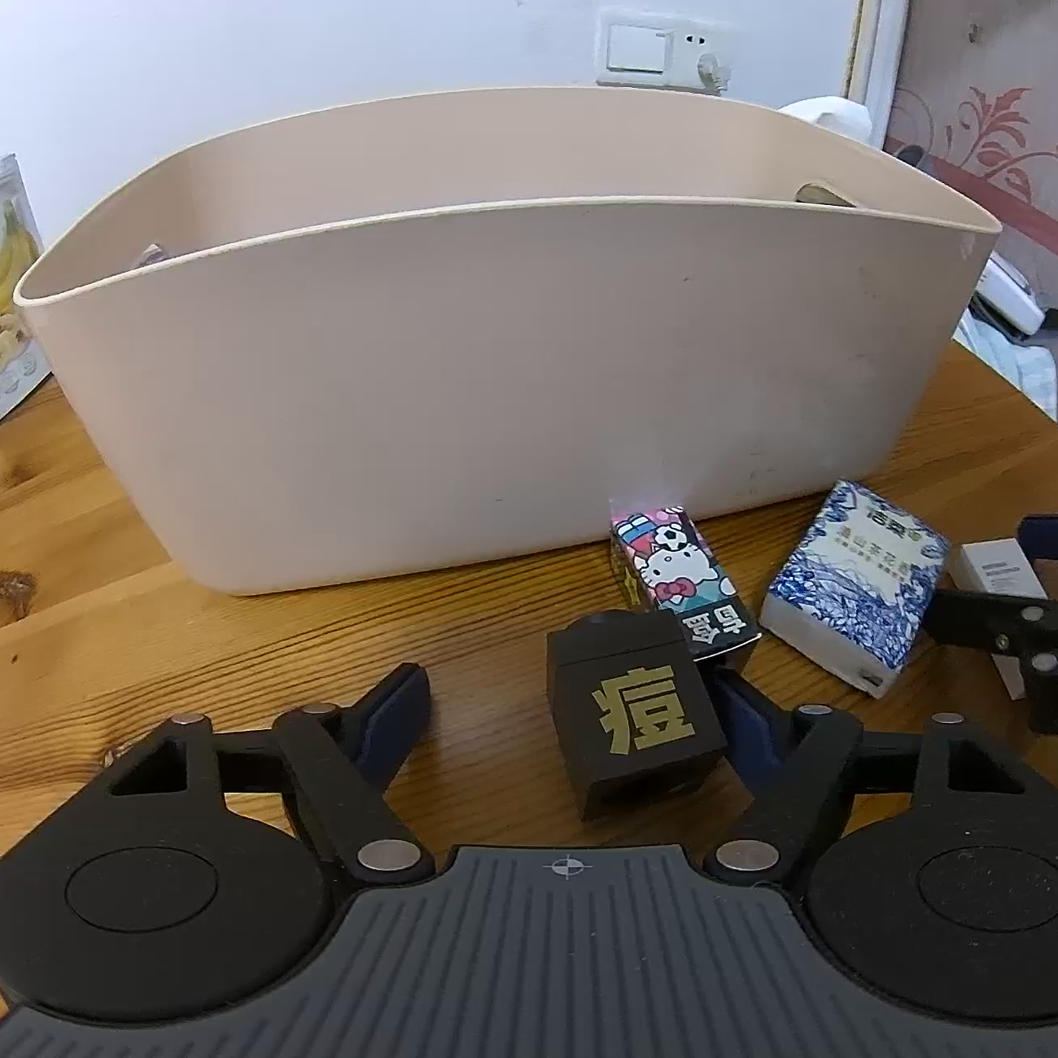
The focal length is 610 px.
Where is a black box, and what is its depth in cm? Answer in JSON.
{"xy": [636, 725], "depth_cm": 12.7}
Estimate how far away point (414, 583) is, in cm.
18.9
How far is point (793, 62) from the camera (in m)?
0.558
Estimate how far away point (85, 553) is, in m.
0.188
